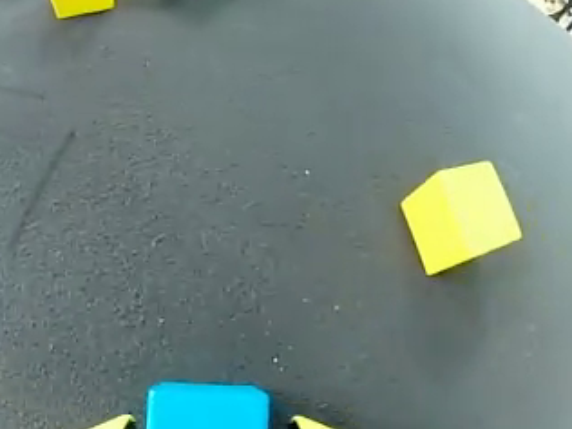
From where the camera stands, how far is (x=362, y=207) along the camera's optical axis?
5.62 inches

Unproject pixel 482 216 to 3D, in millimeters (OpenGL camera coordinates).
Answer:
(68, 2, -120)

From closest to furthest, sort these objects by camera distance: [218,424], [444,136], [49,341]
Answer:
1. [218,424]
2. [49,341]
3. [444,136]

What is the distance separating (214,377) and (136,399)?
2.6 centimetres

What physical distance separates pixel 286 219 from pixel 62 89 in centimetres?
10.9

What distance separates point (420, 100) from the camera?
17.3 cm

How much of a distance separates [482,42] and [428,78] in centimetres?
8.3

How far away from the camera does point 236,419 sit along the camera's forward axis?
8.1cm

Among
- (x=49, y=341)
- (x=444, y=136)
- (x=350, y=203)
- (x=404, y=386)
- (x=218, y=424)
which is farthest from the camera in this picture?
(x=444, y=136)

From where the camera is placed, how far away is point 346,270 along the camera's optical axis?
0.132 meters

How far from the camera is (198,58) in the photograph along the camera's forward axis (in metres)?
0.155

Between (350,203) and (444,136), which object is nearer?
(350,203)

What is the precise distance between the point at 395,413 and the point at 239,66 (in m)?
0.150

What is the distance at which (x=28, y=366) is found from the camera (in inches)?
3.78

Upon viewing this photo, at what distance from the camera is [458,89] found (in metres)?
0.185

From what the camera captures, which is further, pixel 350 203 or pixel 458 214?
pixel 350 203

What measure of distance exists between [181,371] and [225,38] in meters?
0.142

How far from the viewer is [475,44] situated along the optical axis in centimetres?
21.0

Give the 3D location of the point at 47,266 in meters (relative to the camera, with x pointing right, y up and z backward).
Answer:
(-0.080, -0.016, -0.110)

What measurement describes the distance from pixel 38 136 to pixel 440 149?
17.1 cm

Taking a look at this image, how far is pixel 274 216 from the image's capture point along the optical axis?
0.438 feet

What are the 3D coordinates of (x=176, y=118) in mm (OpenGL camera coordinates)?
(-41, 38, -141)

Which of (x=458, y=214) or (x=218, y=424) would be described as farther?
(x=458, y=214)
